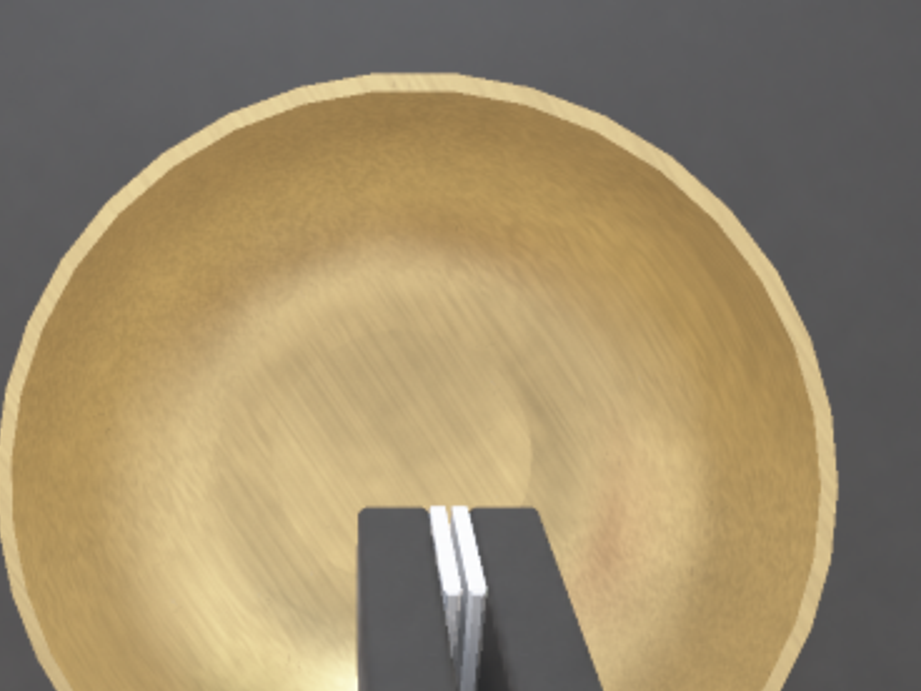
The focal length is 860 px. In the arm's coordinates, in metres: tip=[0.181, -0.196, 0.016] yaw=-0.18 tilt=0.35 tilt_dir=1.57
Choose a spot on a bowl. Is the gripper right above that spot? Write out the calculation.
Bowl: at (404, 374)
Going straight down, the gripper lands at: (419, 436)
Offset right in the picture ≈ -0.004 m
Offset up in the picture ≈ 0.015 m
Picture right, in the arm's axes = (cos(yaw), sin(yaw)) = (cos(-0.18), sin(-0.18)) = (0.984, -0.179)
Picture up, in the arm's axes = (-sin(yaw), cos(yaw)) = (0.179, 0.984)
Move = offset right × picture right + offset up × picture up = -0.004 × (0.984, -0.179) + 0.015 × (0.179, 0.984) = (-0.001, 0.015) m
Target = tip + move = (0.181, -0.196) + (-0.001, 0.015) = (0.180, -0.181) m
Length of the move = √((-0.001)² + 0.015²) = 0.015 m
Lined up (within 0.02 m)? 0.015 < 0.02, so yes
